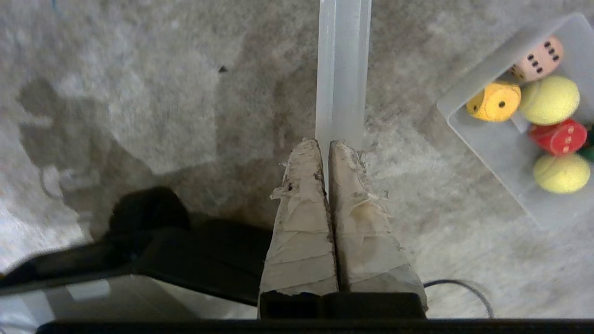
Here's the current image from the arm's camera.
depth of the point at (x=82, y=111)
491 millimeters
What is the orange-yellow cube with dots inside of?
It is in the pale grey bin on the right.
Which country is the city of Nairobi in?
Kenya
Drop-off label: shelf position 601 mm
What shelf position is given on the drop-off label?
601 mm
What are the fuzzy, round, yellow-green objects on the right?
Tennis balls
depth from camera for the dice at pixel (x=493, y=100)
393 millimeters
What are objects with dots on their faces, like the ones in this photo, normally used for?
They are normally rolled to get a random number in games.
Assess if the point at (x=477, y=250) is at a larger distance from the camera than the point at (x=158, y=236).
yes
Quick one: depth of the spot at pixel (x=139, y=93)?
471 millimeters
